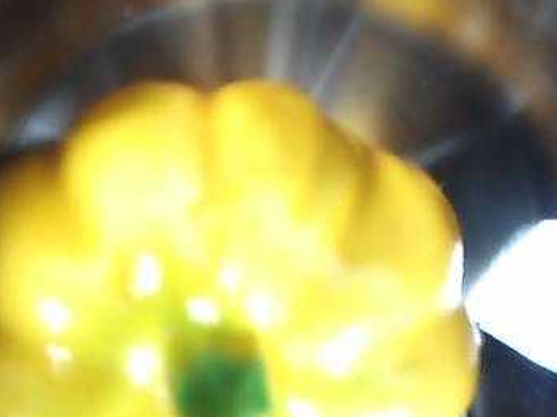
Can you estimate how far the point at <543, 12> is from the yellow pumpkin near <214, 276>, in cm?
10.1
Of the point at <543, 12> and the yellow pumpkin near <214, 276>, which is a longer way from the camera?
point at <543, 12>
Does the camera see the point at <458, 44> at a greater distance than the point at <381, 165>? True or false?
True
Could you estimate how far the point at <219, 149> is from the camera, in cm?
8.5
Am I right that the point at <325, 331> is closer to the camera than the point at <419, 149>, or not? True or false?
True
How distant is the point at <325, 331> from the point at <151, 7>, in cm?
7.9
